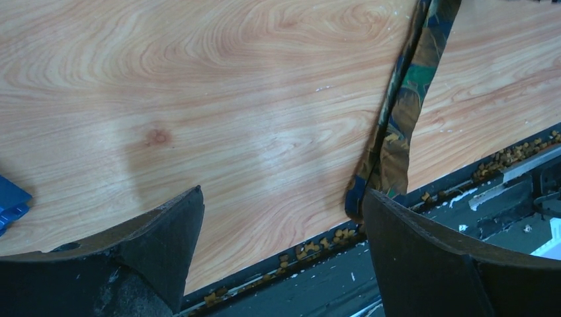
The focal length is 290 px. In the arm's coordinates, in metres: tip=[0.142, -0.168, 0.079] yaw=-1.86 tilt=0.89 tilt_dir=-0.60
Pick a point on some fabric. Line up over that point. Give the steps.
Fabric: pixel (380, 174)
Where the gripper would land: (248, 178)
Offset right in the image ~ 0.113 m
Offset up in the image ~ 0.001 m
Image right, in the arm's axes = (cos(yaw), sin(yaw)) = (cos(-1.86), sin(-1.86)) = (-0.285, -0.958)
Image up, in the arm's axes = (-sin(yaw), cos(yaw)) = (0.958, -0.285)
Move = offset right * image right + offset up * image up = 0.113 * (-0.285, -0.958) + 0.001 * (0.958, -0.285) = (-0.031, -0.109) m
Target = tip + move = (0.142, -0.168) + (-0.031, -0.109) = (0.111, -0.277) m
Length of the move = sqrt((-0.031)**2 + (-0.109)**2) = 0.113 m
Lined up before moving (within 0.02 m)? 0.113 >= 0.02, so no
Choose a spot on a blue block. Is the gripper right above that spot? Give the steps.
Blue block: pixel (14, 197)
Where the gripper would land: (248, 178)
Offset right in the image ~ -0.136 m
Offset up in the image ~ -0.006 m
Image right, in the arm's axes = (cos(yaw), sin(yaw)) = (cos(-1.86), sin(-1.86)) = (-0.285, -0.958)
Image up, in the arm's axes = (-sin(yaw), cos(yaw)) = (0.958, -0.285)
Move = offset right * image right + offset up * image up = -0.136 * (-0.285, -0.958) + (-0.006) * (0.958, -0.285) = (0.033, 0.132) m
Target = tip + move = (0.142, -0.168) + (0.033, 0.132) = (0.175, -0.036) m
Length of the move = sqrt(0.033**2 + 0.132**2) = 0.136 m
Lined up (within 0.02 m)? 0.136 >= 0.02, so no
